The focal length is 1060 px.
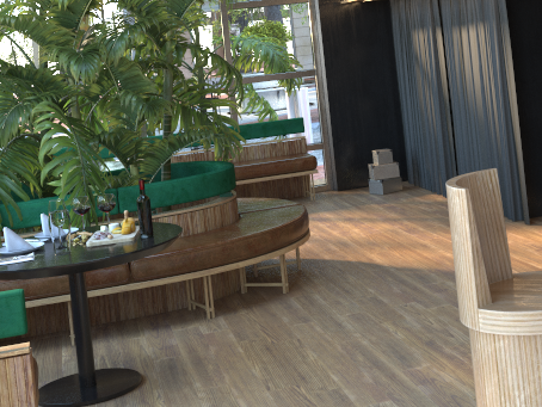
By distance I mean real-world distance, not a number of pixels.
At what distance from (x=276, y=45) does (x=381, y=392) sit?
6.93 meters

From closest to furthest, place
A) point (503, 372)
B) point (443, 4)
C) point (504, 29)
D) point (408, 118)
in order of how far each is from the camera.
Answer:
point (503, 372), point (504, 29), point (443, 4), point (408, 118)

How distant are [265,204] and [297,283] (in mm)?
823

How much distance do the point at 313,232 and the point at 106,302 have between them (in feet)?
8.82

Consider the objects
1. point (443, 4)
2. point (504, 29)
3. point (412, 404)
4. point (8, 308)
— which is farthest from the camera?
point (443, 4)

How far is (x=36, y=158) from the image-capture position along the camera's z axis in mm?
7354

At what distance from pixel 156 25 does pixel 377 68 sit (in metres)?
4.75

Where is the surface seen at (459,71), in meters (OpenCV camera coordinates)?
(1.71, -1.19, 9.53)

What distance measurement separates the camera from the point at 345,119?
11546 millimetres

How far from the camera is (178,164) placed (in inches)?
324

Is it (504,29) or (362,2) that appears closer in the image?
(504,29)

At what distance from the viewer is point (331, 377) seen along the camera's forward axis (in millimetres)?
5438

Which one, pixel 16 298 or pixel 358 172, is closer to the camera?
pixel 16 298

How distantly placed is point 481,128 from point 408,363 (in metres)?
4.12

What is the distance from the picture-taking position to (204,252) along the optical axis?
22.3 feet

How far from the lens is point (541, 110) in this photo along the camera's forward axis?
28.4 ft

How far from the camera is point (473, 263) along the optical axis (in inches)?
141

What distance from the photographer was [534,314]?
347 cm

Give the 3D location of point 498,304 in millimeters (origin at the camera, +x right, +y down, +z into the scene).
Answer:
(766, 342, 3605)

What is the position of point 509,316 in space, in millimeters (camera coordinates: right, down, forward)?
(781, 371, 3510)

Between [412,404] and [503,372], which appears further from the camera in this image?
[412,404]

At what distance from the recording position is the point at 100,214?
7070 millimetres

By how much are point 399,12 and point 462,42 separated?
1.84m
